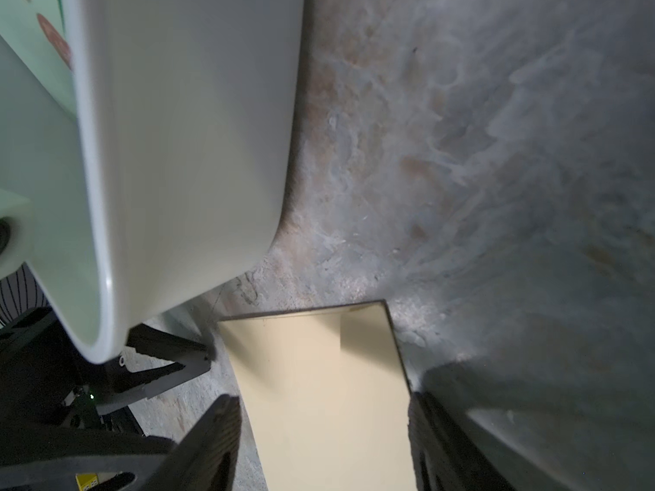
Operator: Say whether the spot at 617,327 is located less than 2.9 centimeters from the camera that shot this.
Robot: no
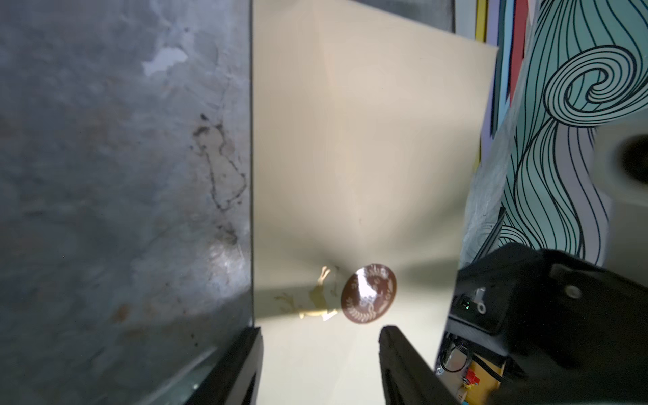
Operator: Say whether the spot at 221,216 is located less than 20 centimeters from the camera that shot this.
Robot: yes
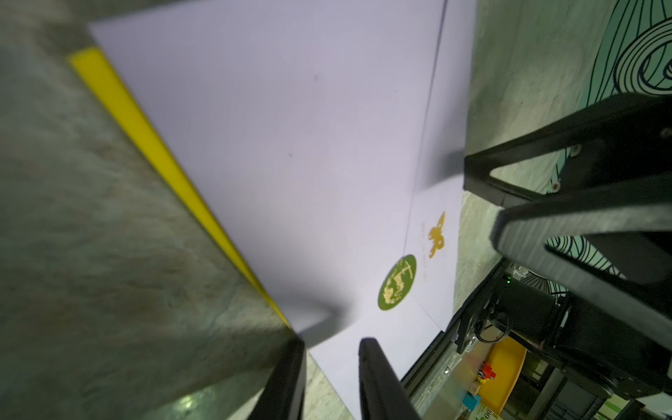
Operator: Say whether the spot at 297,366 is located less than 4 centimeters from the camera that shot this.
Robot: no
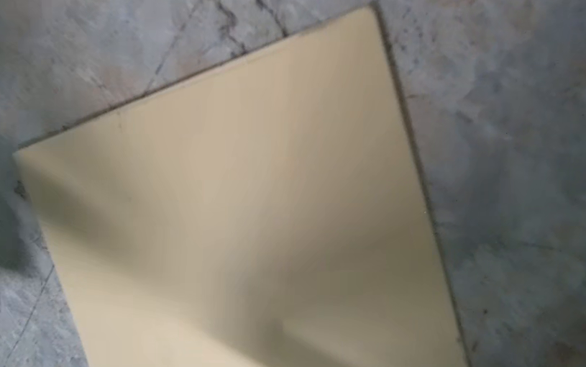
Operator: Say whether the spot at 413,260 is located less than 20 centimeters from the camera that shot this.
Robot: yes
